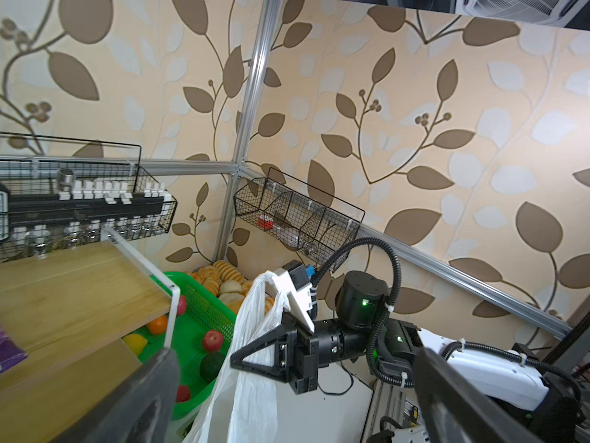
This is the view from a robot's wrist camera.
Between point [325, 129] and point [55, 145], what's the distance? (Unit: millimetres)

635 millimetres.

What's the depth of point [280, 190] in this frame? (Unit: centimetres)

83.3 centimetres.

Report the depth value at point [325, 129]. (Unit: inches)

29.8 inches.

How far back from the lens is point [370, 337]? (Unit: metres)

0.355 metres.

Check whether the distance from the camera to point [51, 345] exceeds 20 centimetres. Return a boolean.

True

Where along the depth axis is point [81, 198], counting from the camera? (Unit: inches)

16.1 inches.

